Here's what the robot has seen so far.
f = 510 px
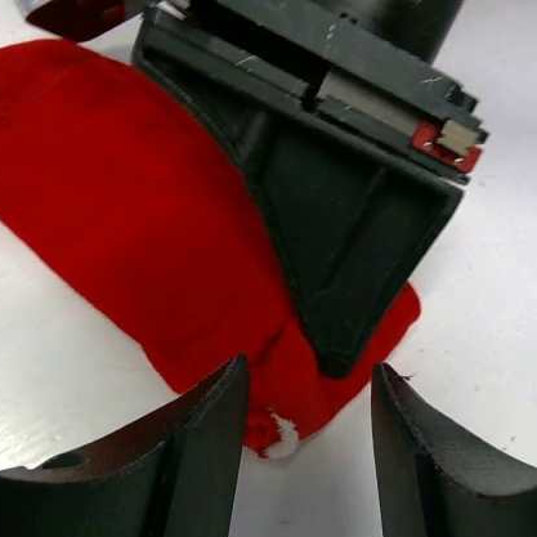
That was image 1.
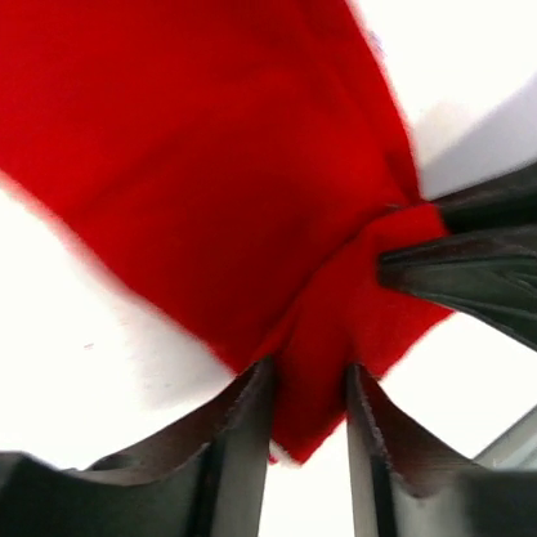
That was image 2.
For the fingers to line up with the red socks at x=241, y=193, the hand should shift 0.7 inches left.
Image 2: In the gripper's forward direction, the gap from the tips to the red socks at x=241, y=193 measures 1.2 inches.
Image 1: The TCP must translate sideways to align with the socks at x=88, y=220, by 3.3 inches left.
